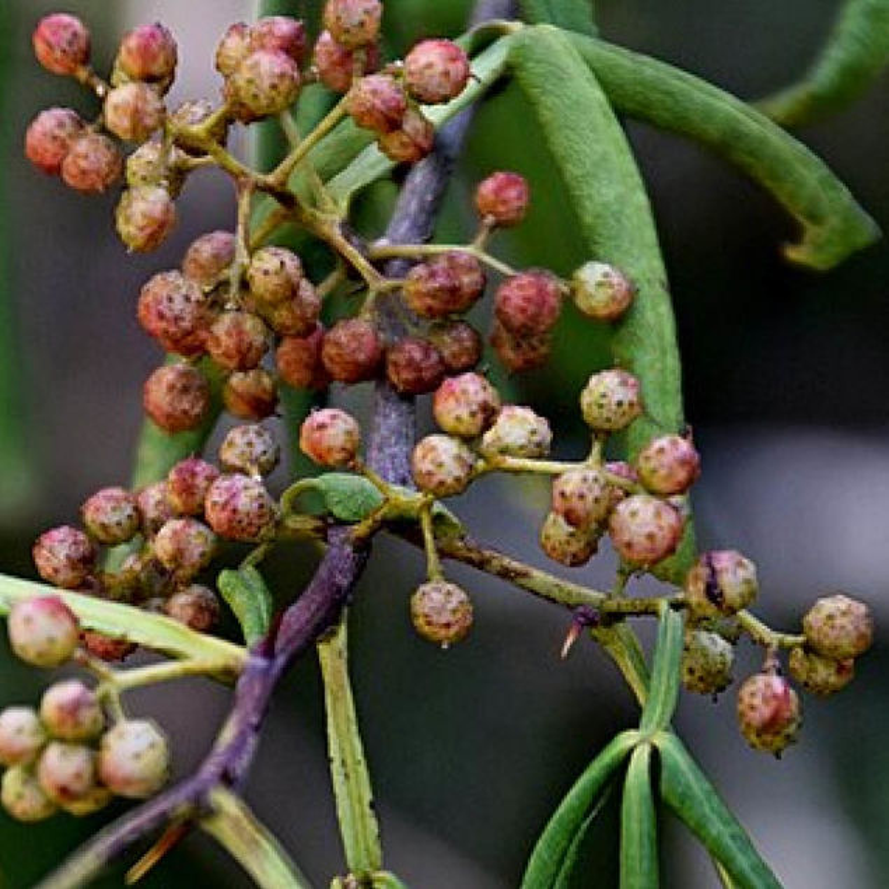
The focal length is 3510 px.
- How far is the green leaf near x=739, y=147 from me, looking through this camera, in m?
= 0.262
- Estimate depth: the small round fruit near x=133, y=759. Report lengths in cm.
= 19.3
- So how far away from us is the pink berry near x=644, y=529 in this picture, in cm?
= 21.3
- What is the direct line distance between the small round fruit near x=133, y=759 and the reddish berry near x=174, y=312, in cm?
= 4.5
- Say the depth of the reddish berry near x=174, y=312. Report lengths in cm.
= 22.9
